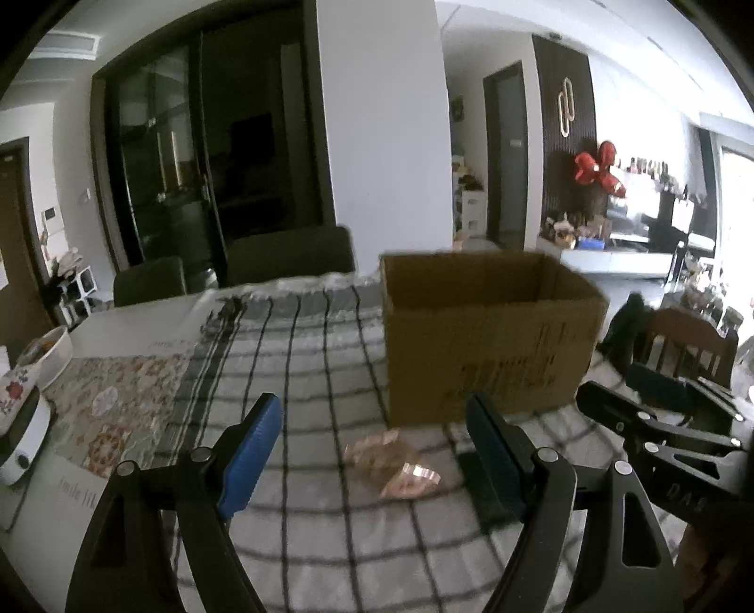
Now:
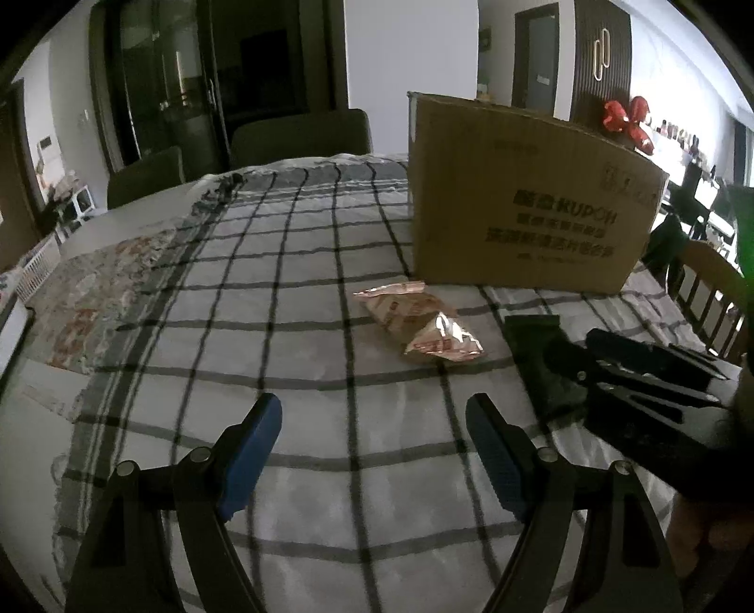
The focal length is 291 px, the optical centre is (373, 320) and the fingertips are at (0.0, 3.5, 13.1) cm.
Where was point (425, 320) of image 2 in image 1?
[394, 470]
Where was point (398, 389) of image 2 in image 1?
[380, 513]
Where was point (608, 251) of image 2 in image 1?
[551, 379]
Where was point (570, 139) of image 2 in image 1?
[505, 315]
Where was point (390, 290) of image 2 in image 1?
[371, 442]
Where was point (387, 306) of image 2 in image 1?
[367, 461]
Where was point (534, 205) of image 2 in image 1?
[478, 369]
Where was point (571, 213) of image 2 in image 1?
[512, 365]
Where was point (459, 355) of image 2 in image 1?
[421, 489]
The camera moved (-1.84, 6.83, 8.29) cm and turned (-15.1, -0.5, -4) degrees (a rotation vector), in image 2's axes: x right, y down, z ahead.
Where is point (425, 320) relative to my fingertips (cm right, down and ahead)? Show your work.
Same point in image 1: (394, 470)
Lens distortion: too large to triangulate
Estimated depth ~ 17.0 cm
Right of the camera = (x - centre x) * depth / focal length = (425 - 373) * 17.0 / 291 = 3.0 cm
Down from the camera = (y - centre y) * depth / focal length = (320 - 320) * 17.0 / 291 = 0.0 cm
From the fingertips = (right, down, depth) - fingertips = (3.0, 0.0, 17.0) - (0.0, 3.5, 13.1) = (3.0, -3.5, 3.9) cm
Between the fingers? no
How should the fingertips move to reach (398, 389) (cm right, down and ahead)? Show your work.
Same point in image 1: (380, 513)
Lens distortion: too large to triangulate
Estimated depth ~ 17.6 cm
Right of the camera ~ 1.6 cm
Down from the camera ~ 4.3 cm
From the fingertips = (right, down, depth) - fingertips = (1.6, 4.3, 17.6) - (0.0, 3.5, 13.1) = (1.6, 0.8, 4.5) cm
Between the fingers? no
